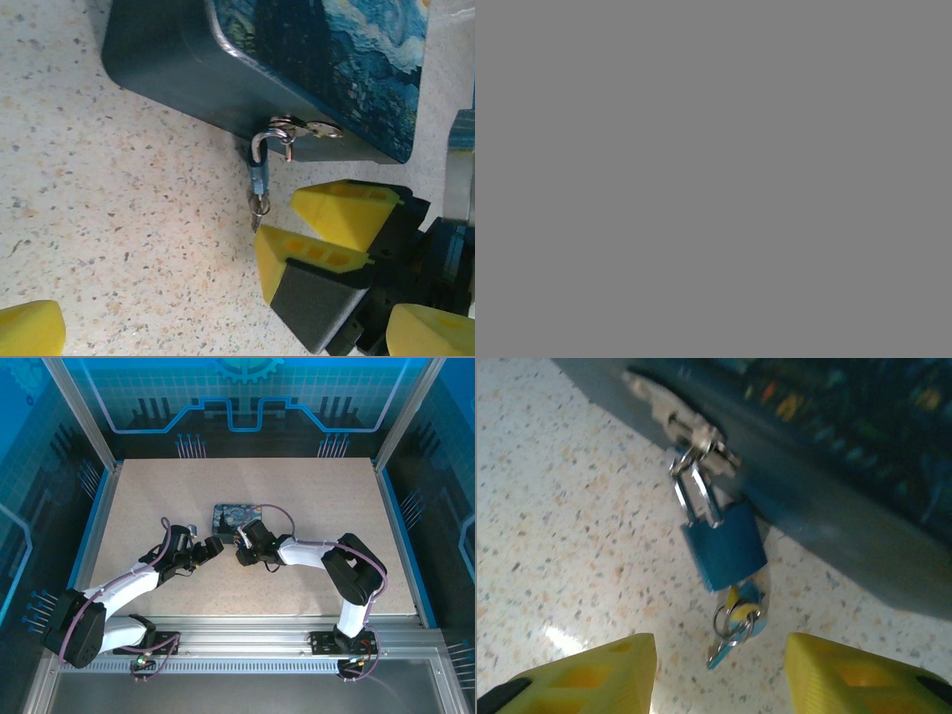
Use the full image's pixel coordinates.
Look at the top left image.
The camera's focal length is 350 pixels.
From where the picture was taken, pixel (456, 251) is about 7.0 in away.
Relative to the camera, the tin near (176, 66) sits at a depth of 5.0 in.
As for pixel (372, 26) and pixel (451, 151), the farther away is pixel (372, 26).
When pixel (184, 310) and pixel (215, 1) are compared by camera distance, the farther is pixel (184, 310).
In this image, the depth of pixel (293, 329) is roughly 7.1 in.
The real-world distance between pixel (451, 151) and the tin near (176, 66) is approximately 4.1 in.
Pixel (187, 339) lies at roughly 7.5 in from the camera.
